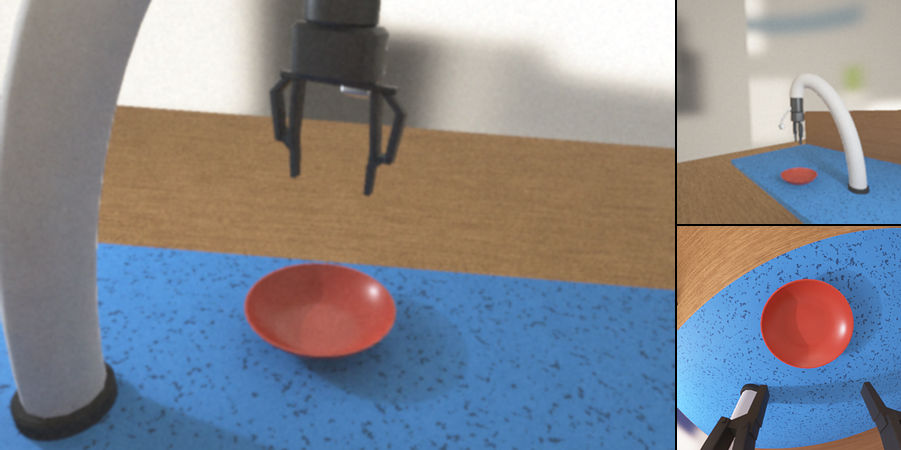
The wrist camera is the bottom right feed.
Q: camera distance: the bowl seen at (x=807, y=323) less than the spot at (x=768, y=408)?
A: yes
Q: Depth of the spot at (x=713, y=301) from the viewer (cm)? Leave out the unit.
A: 28.4
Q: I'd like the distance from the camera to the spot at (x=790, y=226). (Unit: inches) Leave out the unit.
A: 34.0
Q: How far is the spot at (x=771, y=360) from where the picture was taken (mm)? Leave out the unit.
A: 325
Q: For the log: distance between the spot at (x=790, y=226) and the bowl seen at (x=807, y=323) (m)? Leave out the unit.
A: 1.136
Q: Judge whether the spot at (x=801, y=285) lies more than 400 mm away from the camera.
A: no
